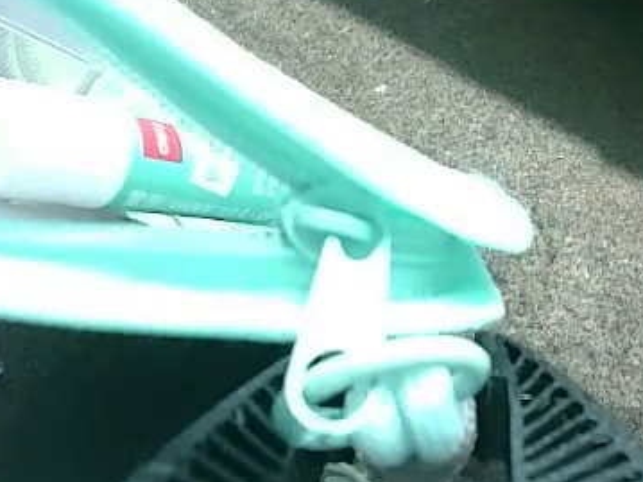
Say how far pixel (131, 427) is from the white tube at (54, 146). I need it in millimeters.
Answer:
Around 142 millimeters.
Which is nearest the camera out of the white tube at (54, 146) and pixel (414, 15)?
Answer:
The white tube at (54, 146).
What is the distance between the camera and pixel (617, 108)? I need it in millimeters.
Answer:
Around 292 millimeters.
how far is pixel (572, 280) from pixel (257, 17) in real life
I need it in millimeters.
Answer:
Around 159 millimeters.
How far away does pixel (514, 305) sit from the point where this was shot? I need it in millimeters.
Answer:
Around 266 millimeters.
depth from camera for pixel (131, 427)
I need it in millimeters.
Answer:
Around 261 millimeters.
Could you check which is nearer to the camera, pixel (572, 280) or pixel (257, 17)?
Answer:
Pixel (572, 280).
